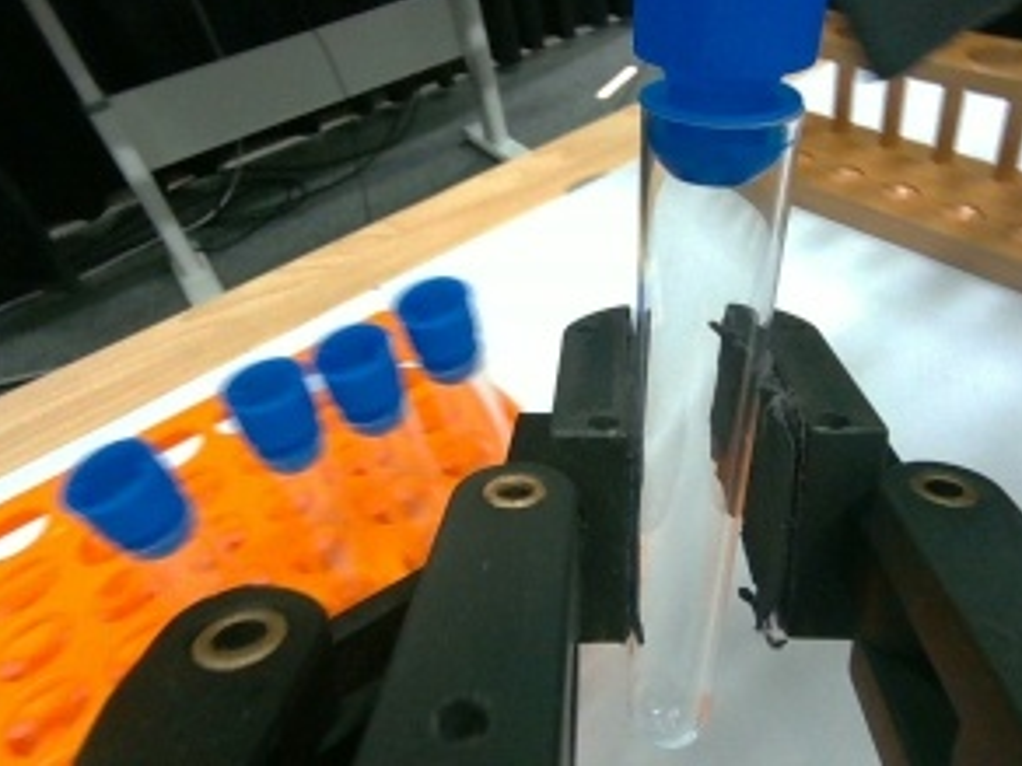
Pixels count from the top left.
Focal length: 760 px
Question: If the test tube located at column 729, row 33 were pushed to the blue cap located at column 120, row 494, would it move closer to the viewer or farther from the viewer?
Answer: Farther

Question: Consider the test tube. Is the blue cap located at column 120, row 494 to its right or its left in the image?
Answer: Left

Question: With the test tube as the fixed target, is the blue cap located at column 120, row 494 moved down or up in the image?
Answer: Up

